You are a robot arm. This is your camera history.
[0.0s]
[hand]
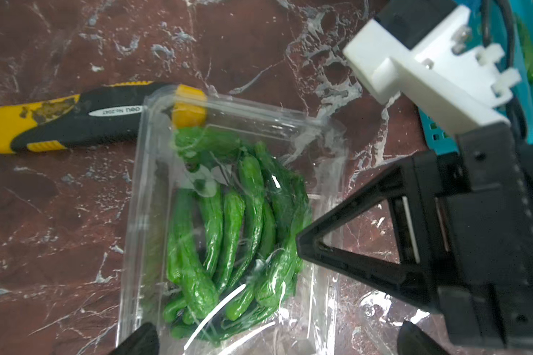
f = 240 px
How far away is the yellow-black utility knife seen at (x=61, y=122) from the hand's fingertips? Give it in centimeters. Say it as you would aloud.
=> Eighteen centimetres.
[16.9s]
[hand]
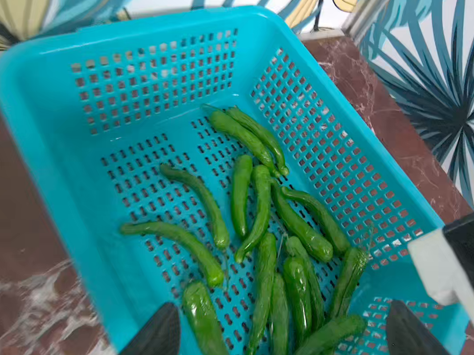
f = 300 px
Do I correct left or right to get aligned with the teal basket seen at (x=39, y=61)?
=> Left.
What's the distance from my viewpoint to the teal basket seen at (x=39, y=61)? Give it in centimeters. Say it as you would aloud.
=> Twenty-two centimetres.
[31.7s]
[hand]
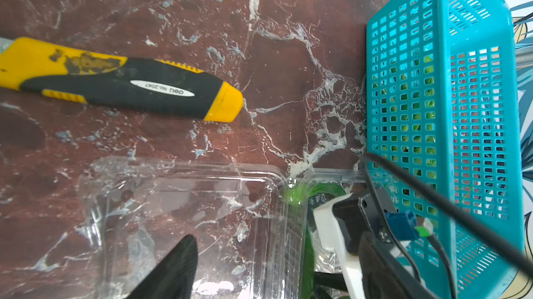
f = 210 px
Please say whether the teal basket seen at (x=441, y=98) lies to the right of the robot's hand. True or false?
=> True.
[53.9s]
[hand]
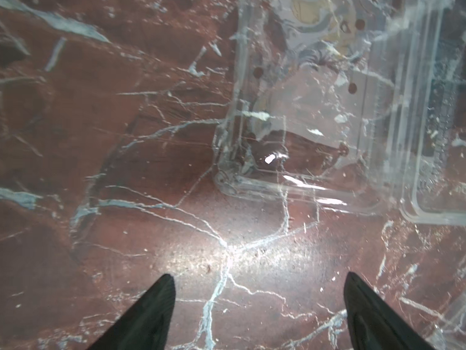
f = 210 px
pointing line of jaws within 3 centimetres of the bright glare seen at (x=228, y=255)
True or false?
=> False.
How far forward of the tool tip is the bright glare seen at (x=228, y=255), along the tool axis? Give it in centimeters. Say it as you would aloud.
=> Six centimetres.
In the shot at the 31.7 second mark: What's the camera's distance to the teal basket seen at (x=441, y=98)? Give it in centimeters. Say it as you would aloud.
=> Nineteen centimetres.
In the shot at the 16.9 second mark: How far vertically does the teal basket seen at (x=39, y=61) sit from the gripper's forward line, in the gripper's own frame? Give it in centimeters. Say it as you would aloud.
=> Four centimetres up.
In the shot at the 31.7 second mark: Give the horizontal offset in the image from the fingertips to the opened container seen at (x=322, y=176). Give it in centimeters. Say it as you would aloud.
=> Five centimetres to the right.
